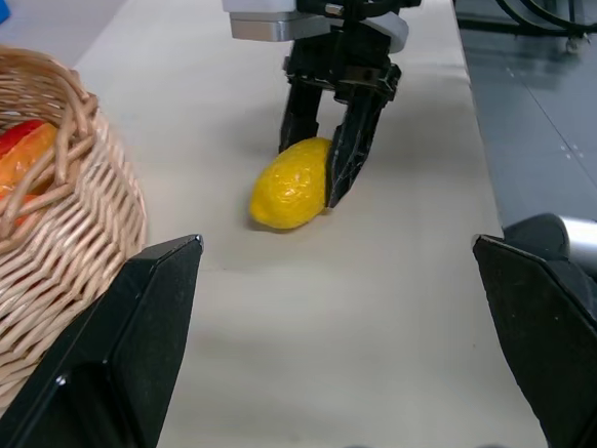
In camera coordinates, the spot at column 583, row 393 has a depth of 6.2 cm.
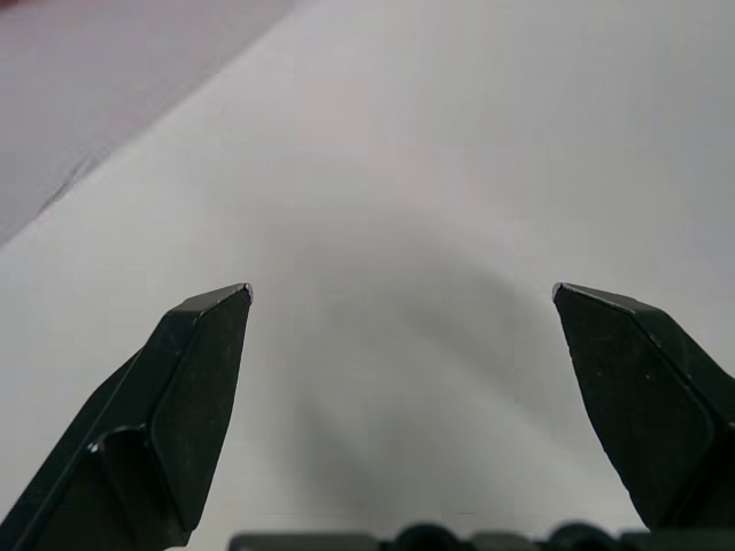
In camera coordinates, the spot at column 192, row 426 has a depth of 6.9 cm.
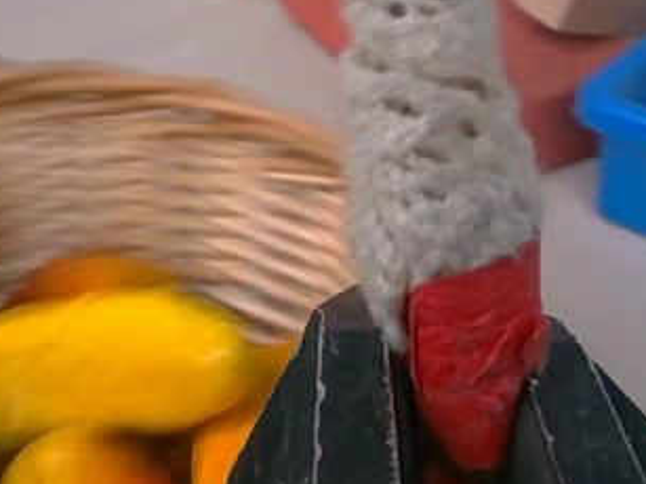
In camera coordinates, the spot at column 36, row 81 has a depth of 21.1 cm.
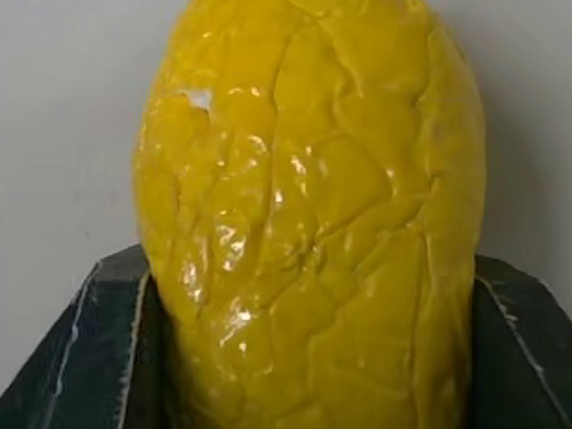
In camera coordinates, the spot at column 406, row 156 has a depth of 7.3 cm.
